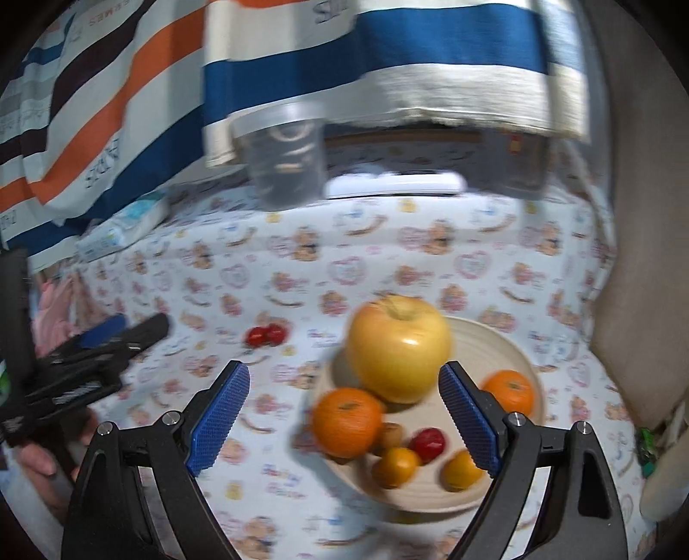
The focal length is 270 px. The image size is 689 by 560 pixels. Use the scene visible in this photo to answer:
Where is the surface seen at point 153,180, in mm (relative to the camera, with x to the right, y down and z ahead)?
(-269, -155, 277)

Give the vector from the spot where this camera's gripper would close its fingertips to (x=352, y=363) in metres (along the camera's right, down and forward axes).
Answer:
(0.005, 0.019, 0.067)

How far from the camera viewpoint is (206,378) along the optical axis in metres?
0.26

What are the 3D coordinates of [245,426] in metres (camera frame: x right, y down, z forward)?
(-0.090, 0.124, 0.206)

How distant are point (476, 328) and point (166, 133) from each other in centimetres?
43.2

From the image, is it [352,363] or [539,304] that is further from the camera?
[539,304]

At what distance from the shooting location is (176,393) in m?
0.24

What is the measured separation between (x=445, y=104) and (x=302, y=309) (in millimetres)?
253

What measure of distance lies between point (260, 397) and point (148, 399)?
154mm

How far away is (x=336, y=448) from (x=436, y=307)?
0.19 m

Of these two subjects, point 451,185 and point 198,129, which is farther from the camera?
point 198,129

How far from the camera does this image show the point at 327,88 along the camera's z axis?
0.24 metres

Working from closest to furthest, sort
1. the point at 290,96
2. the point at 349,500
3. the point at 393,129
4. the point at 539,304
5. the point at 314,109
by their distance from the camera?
the point at 349,500
the point at 314,109
the point at 539,304
the point at 290,96
the point at 393,129

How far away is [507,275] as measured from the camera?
0.25 meters

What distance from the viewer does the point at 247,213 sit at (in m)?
0.28

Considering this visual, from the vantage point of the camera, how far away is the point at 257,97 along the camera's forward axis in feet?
0.80

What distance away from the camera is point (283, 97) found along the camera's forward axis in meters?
0.26

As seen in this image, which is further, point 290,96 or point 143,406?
point 290,96

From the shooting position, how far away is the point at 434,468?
152 mm

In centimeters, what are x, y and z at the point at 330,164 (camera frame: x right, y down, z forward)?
(-2.0, -17.9, 34.6)

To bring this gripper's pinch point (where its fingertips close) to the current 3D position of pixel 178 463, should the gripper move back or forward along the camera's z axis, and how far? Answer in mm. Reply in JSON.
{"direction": "back", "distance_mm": 81}

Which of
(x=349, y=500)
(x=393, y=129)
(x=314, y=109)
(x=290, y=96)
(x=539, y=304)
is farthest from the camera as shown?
(x=393, y=129)

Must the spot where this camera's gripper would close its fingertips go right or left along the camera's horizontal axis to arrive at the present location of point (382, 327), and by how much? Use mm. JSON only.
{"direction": "right", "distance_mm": 26}

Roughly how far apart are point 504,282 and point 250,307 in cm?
29.5

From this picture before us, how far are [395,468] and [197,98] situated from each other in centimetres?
41.4

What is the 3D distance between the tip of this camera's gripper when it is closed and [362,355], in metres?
0.06

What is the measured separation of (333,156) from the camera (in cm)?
35.4
